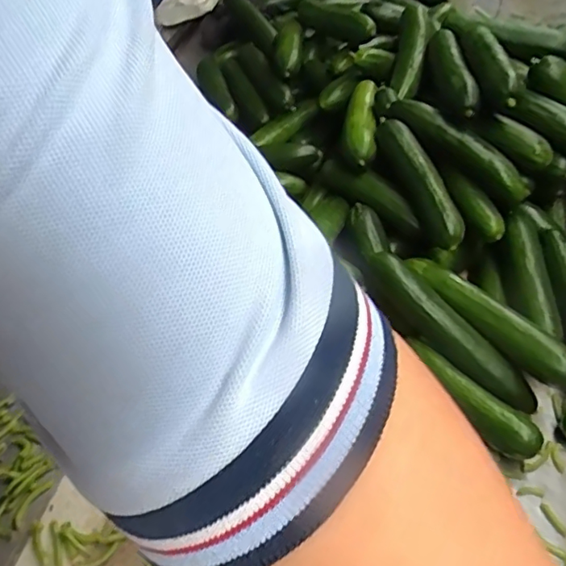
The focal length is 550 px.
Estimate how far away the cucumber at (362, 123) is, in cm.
51.4
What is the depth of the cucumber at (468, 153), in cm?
47.0
